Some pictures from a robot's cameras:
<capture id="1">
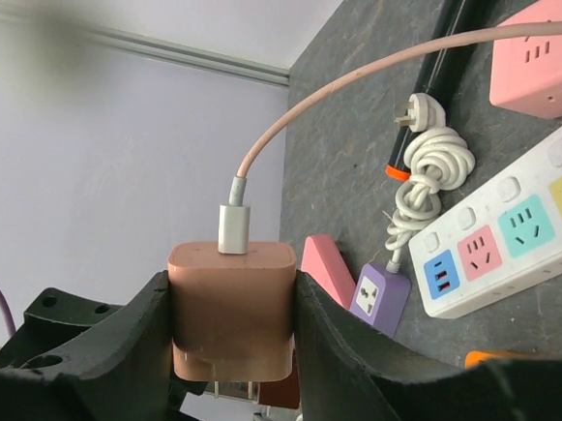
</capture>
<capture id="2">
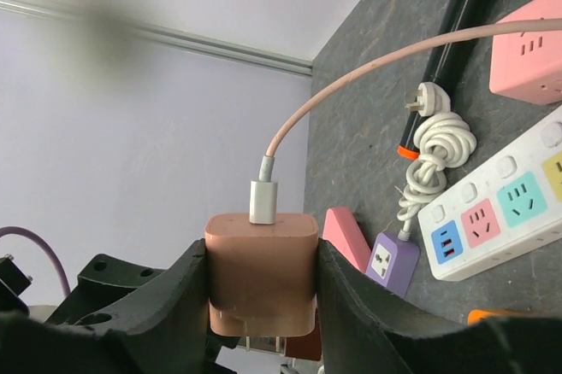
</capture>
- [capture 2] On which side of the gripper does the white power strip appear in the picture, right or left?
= right
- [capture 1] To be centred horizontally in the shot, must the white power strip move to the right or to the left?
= left
